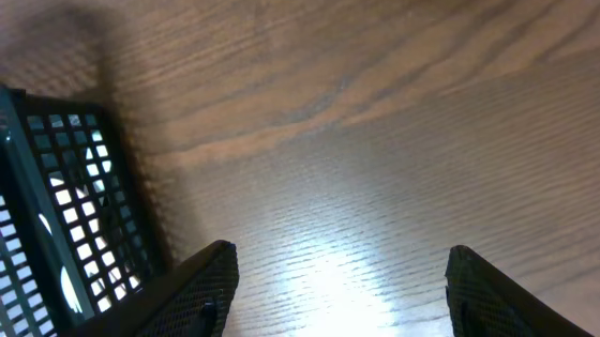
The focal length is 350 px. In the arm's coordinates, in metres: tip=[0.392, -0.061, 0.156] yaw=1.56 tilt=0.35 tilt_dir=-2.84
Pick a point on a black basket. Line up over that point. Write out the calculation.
Black basket: at (77, 240)
Going straight down, the gripper lands at: (365, 169)
Offset right in the image ≈ -0.176 m
Offset up in the image ≈ -0.038 m
Image right, in the arm's axes = (cos(yaw), sin(yaw)) = (cos(1.56), sin(1.56)) = (0.011, 1.000)
Image up, in the arm's axes = (-sin(yaw), cos(yaw)) = (-1.000, 0.011)
Move = offset right × image right + offset up × image up = -0.176 × (0.011, 1.000) + (-0.038) × (-1.000, 0.011) = (0.036, -0.176) m
New position = tip + move = (0.392, -0.061) + (0.036, -0.176) = (0.428, -0.237) m
Distance to move = √(0.036² + (-0.176)²) = 0.180 m
Lined up already (within 0.02 m)? 0.180 ≥ 0.02, so no
